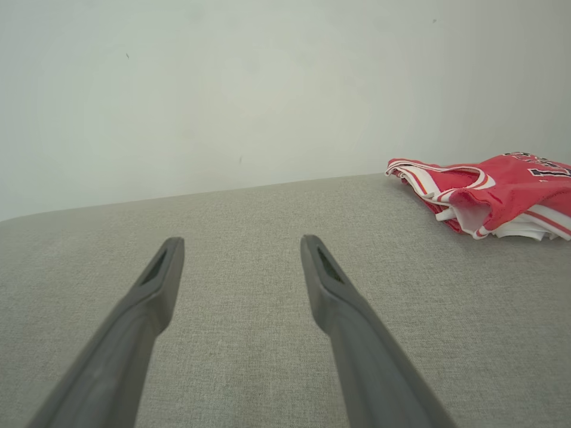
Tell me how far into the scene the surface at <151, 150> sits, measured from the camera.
~649 millimeters
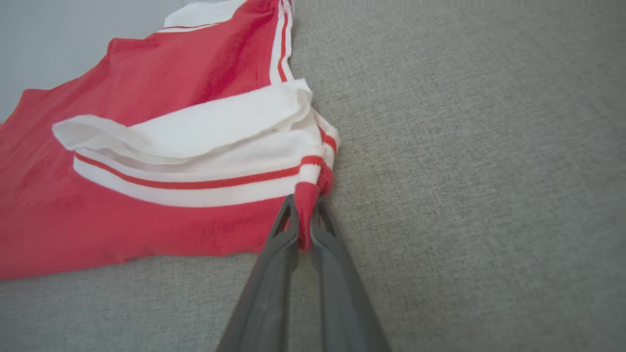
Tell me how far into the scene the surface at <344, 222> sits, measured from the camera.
~103 millimeters
